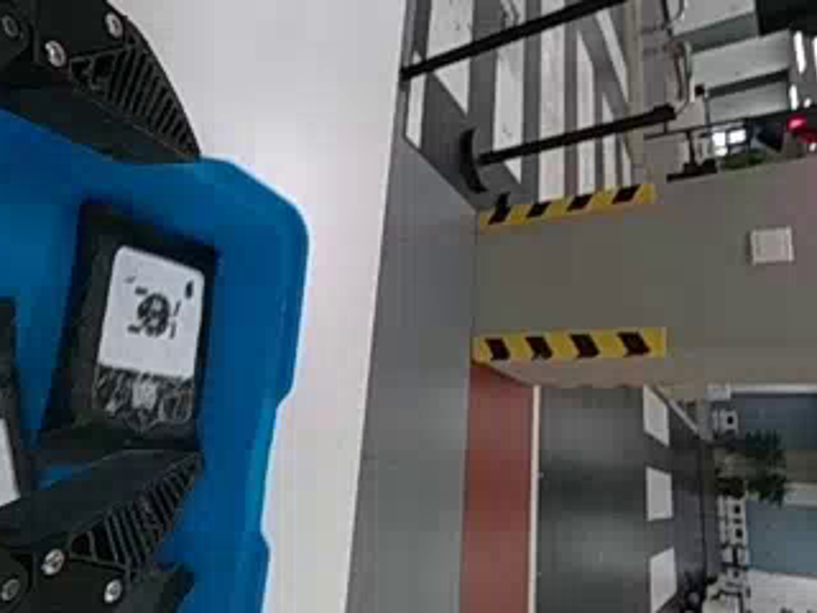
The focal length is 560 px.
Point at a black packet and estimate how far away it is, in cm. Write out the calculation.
Pixel: (126, 386)
Edge pixels: (65, 332), (205, 357)
Apparent span = sqrt((205 - 65)^2 + (357 - 332)^2) = 142 px
Actual span: about 7.9 cm
Depth = focal length * actual span / apparent span = 560 * 7.9 / 142 = 31.2 cm
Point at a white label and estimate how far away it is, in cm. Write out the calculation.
Pixel: (149, 343)
Edge pixels: (145, 370), (162, 259)
Apparent span = sqrt((162 - 145)^2 + (370 - 259)^2) = 112 px
Actual span: about 6.7 cm
Depth = focal length * actual span / apparent span = 560 * 6.7 / 112 = 33.5 cm
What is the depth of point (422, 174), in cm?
222.0
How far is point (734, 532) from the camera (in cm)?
873.2
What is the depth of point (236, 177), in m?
0.317
